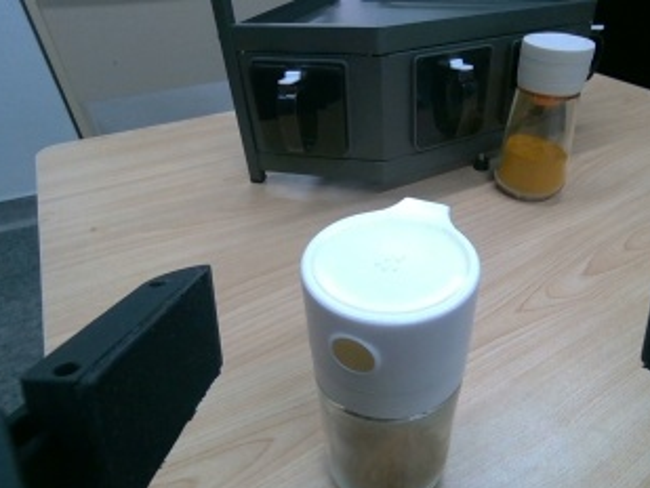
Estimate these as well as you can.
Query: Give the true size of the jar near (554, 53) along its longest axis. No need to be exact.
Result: Around 153 millimetres
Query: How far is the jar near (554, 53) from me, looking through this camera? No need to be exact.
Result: Around 403 millimetres
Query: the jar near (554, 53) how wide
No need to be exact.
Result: Around 60 millimetres
